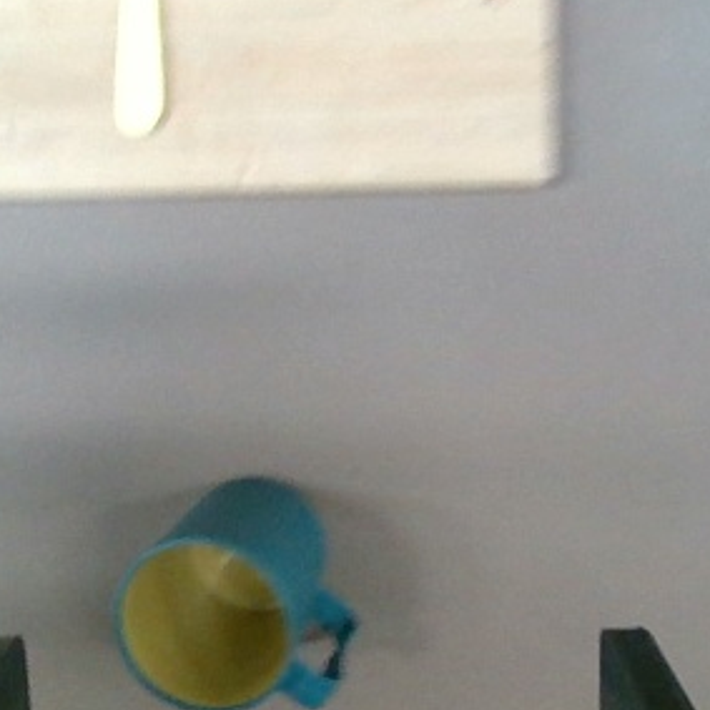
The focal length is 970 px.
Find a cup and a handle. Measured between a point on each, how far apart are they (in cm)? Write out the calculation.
Cup: pixel (214, 608), depth ≈ 48.2 cm
Handle: pixel (141, 76), depth ≈ 46.5 cm
Gap across the image ≈ 26.2 cm
Depth gap = 48.2 − 46.5 = 1.7 cm
Total distance = √(gap across the image² + depth gap²) = √(26.2² + 1.7²) = 26.3 cm
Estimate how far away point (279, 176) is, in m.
0.470
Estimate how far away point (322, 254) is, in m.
0.486
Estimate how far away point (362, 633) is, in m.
0.510
